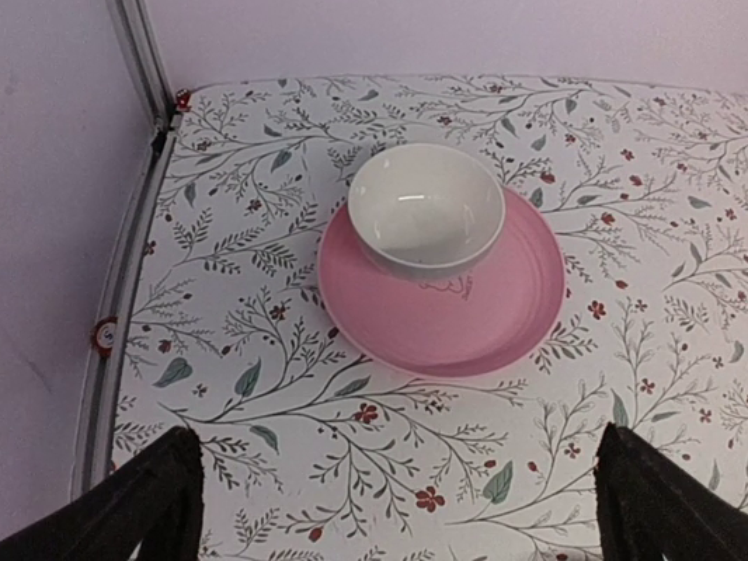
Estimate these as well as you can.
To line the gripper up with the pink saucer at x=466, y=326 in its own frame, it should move 5.2 cm to the right and 14.3 cm down.
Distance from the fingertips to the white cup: 30.9 cm.
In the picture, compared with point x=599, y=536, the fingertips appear higher.
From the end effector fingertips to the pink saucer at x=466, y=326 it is 27.5 cm.
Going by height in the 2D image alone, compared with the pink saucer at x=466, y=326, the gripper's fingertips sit lower.
